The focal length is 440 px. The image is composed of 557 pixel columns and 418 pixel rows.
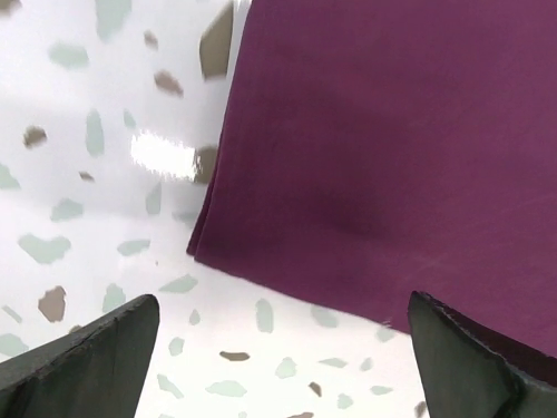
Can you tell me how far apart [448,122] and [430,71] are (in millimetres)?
20

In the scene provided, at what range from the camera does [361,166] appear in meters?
0.169

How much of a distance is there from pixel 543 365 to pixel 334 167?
106 mm

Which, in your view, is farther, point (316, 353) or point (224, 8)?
point (316, 353)

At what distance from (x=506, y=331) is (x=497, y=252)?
4.4 cm

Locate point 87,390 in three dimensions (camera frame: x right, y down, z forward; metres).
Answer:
(-0.043, 0.041, 0.099)

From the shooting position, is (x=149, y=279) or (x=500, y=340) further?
(x=149, y=279)

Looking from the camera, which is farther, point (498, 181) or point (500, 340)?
point (498, 181)

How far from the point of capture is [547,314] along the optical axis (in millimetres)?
189

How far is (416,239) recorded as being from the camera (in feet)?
0.587

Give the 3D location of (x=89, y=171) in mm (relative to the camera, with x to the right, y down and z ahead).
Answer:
(-75, -15, 179)

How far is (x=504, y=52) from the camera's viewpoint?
0.495ft

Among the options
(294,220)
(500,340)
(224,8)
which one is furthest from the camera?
(294,220)

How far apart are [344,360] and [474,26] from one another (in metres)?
0.154

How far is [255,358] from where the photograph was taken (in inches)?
8.27

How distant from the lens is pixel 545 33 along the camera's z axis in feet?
0.485

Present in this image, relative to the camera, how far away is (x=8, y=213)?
188mm

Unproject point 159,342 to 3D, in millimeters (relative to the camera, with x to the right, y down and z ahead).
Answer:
(-57, 64, 209)

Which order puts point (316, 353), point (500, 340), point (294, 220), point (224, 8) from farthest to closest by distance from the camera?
1. point (316, 353)
2. point (294, 220)
3. point (224, 8)
4. point (500, 340)

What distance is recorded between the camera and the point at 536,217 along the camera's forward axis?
173 mm

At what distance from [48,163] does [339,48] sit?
0.122 m

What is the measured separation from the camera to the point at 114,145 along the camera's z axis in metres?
0.175

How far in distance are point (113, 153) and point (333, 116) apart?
87 millimetres
